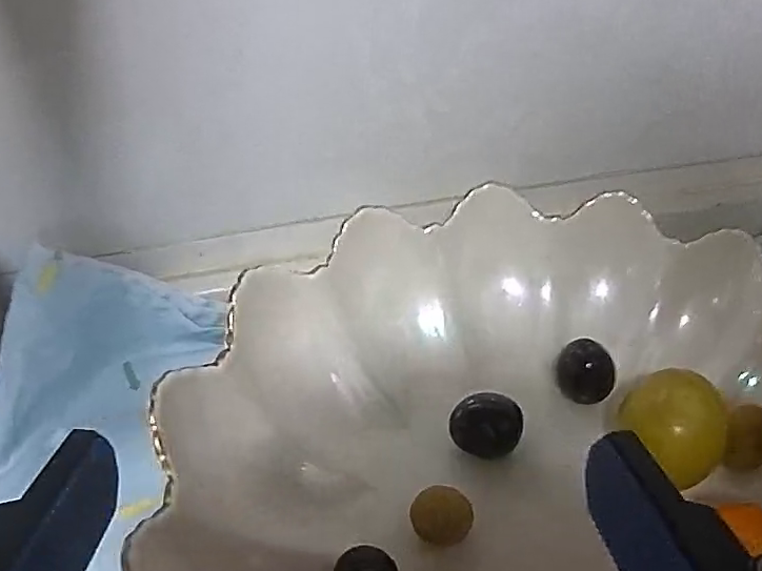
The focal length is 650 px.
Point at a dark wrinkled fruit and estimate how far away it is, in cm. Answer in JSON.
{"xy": [484, 421], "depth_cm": 24.3}
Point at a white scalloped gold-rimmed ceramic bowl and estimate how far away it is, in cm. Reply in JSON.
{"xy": [297, 449], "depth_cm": 24.6}
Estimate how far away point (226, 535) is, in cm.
19.9
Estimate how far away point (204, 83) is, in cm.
25.3
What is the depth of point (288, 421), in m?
0.25
